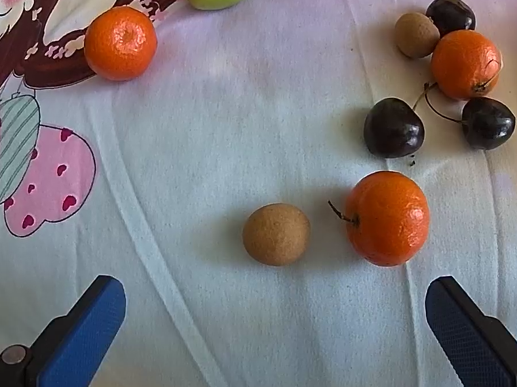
Q1. If the brown round kiwi-like fruit @ column 277, row 230 were turned to face the tangerine @ column 120, row 41, would it be facing to the right or left in the photo?
A1. left

Q2. If a laser dot intended for the brown round kiwi-like fruit @ column 277, row 230 fell on the small brown fruit @ column 414, row 30, would the dot be off to the right or left of where it should be?
A2. right

Q3. If the camera were pointing due north, would the small brown fruit @ column 414, row 30 be west or east of the tangerine @ column 120, row 41?
A3. east

